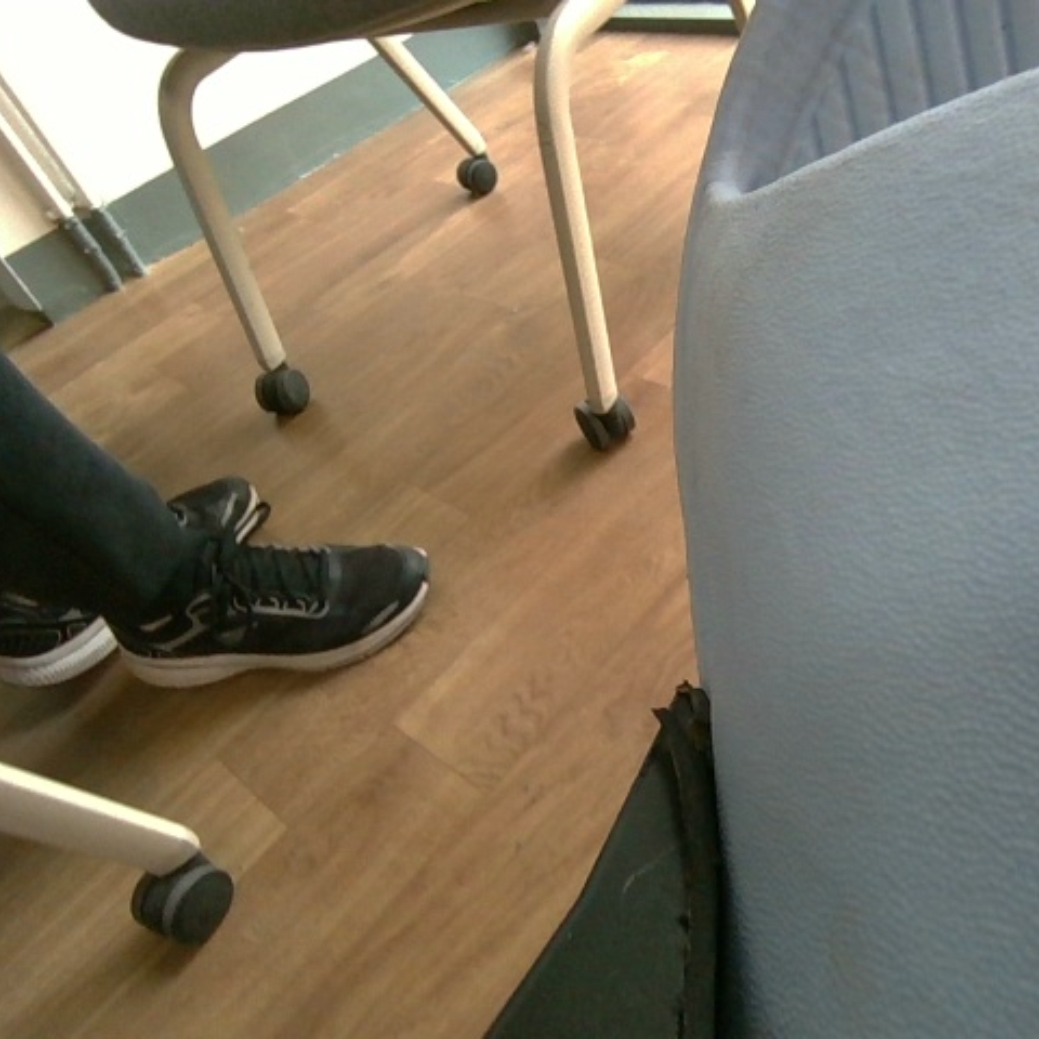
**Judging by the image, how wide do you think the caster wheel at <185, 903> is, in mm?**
I'd say 56 mm.

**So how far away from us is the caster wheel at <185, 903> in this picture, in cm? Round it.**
Roughly 56 cm from the viewpoint.

